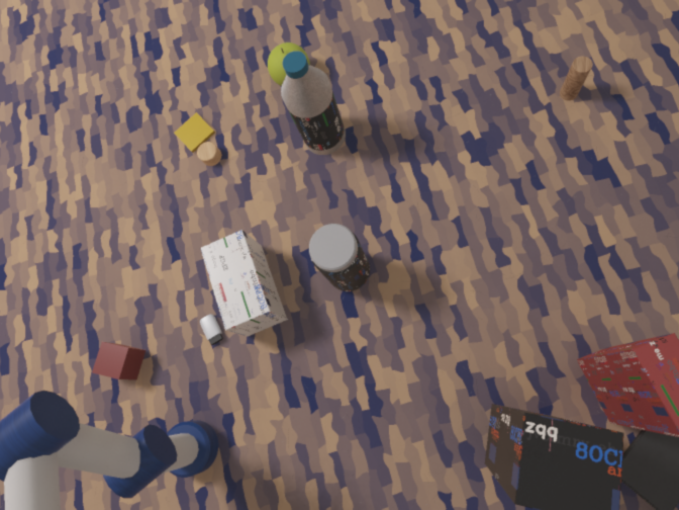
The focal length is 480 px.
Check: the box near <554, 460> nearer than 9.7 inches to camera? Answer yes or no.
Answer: no
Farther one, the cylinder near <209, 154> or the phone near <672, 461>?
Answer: the cylinder
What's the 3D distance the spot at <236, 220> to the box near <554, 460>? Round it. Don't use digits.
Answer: twenty-one inches
